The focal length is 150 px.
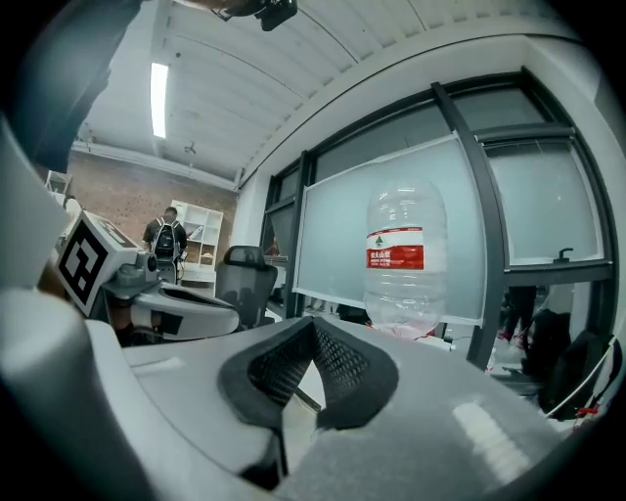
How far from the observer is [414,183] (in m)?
0.319

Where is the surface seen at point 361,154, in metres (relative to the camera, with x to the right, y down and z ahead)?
(0.477, -0.920, 1.281)

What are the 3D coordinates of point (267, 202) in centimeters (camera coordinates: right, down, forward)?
(-76.0, -74.5, 233.0)

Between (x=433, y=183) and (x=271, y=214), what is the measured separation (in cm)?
208.0

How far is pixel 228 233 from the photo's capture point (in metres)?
2.813

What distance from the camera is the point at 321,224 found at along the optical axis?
1.472m

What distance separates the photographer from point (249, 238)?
2.164 metres

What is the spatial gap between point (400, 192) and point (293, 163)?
6.834ft

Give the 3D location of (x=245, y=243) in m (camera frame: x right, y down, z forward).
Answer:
(-1.024, -0.056, 2.123)

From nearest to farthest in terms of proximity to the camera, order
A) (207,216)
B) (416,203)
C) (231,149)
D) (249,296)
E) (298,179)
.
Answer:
1. (416,203)
2. (249,296)
3. (298,179)
4. (231,149)
5. (207,216)

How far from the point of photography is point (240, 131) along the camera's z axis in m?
1.688

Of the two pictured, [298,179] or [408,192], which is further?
[298,179]

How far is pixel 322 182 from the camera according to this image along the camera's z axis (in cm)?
154.9

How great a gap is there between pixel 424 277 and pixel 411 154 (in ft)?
3.528

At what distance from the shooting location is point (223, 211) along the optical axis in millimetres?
2764

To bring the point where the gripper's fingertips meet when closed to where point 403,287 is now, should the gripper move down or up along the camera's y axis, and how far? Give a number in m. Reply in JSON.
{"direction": "down", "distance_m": 0.039}

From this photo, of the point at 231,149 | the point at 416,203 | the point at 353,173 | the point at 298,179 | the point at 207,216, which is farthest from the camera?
the point at 207,216

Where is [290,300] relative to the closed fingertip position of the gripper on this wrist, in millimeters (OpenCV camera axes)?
(-252, 549, 1464)

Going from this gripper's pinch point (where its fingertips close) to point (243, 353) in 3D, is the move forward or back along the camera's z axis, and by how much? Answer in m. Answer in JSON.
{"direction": "back", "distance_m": 0.055}

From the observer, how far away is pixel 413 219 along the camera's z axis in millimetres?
303

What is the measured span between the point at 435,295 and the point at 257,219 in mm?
2367

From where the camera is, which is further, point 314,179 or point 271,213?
point 271,213

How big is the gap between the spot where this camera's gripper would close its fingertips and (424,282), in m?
0.304

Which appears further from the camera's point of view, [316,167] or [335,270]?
[316,167]

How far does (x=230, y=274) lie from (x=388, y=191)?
3.858ft

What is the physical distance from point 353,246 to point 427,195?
2.878ft

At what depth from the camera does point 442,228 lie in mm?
291
